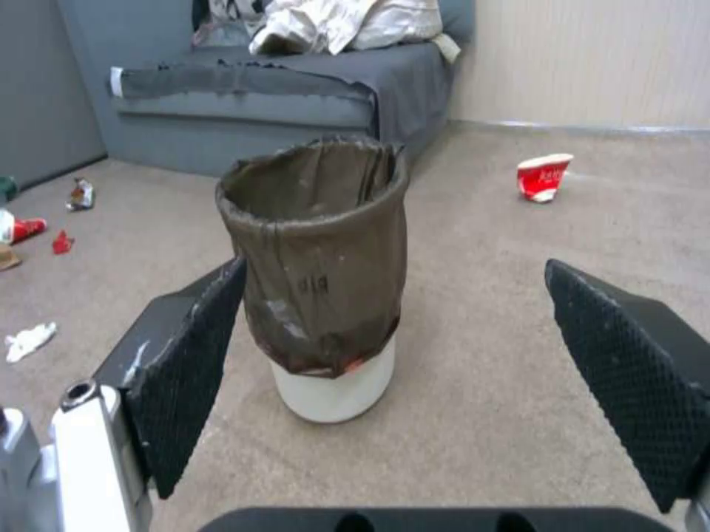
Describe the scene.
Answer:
A lined trash bin stands on a beige floor between the two dark pads of a gripper. Crumpled litter, including red-and-white items, is scattered on the floor to the left and right. Behind the bin is a blue-grey sofa with a dark cover and a pile of pale fabric on it.
What is the distance between the camera and the dark brown-black bag at pixel (x=322, y=244)?
Answer:
39.7 centimeters
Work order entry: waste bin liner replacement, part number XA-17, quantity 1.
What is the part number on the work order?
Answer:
The part number is XA-17.
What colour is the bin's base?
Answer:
White
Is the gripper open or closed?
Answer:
Wide open
